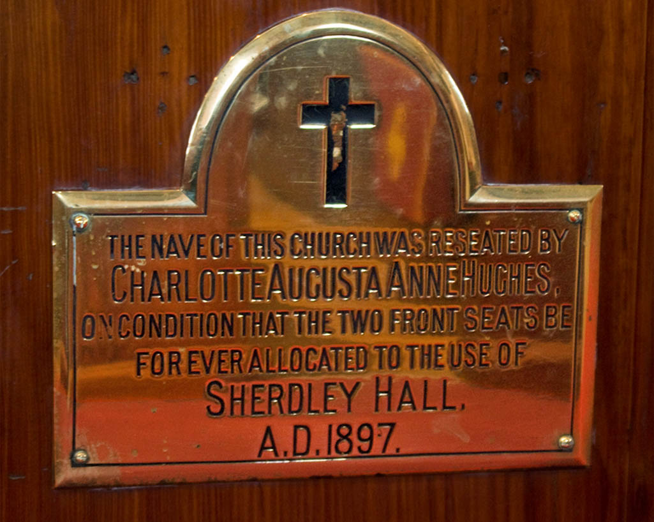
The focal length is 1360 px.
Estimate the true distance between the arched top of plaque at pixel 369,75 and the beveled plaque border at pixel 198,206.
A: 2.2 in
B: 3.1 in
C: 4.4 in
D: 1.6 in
B: 3.1 in

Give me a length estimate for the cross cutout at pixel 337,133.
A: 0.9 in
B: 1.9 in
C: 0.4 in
B: 1.9 in

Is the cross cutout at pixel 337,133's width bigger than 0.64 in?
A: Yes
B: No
A: Yes

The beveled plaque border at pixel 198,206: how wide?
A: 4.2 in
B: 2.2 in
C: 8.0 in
C: 8.0 in

